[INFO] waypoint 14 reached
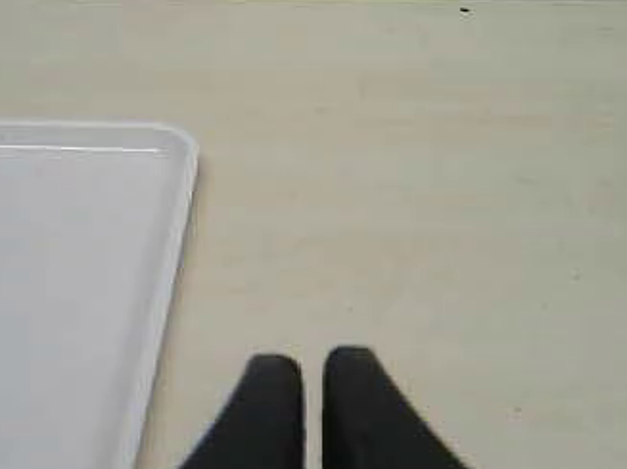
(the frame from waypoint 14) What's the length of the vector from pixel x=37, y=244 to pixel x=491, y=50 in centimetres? 32.7
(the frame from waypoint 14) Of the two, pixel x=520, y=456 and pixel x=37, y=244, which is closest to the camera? pixel x=520, y=456
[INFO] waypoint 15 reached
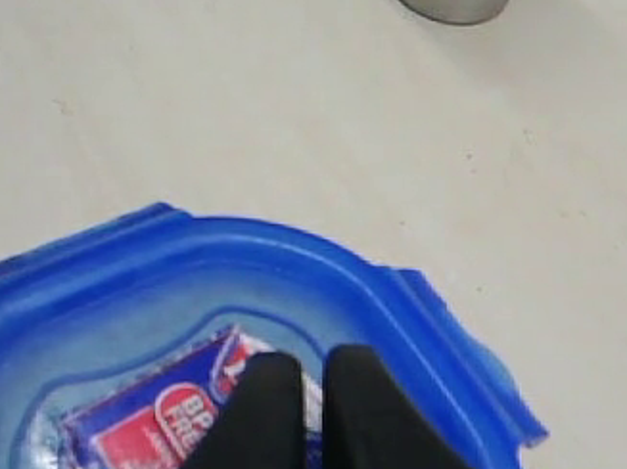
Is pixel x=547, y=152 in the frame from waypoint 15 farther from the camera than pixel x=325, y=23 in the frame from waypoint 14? no
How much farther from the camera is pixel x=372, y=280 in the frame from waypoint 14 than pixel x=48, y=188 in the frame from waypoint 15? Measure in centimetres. 5.8
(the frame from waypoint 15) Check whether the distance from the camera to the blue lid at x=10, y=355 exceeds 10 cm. yes
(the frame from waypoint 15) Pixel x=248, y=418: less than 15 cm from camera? yes
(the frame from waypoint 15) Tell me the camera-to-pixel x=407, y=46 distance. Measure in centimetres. 46.6
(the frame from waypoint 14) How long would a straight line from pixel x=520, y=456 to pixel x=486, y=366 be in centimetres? 4.6
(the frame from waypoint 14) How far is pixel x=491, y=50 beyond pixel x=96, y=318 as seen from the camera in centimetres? 21.2
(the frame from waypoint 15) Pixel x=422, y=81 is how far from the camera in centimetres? 45.3
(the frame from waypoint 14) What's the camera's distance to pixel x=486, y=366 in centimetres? 39.3
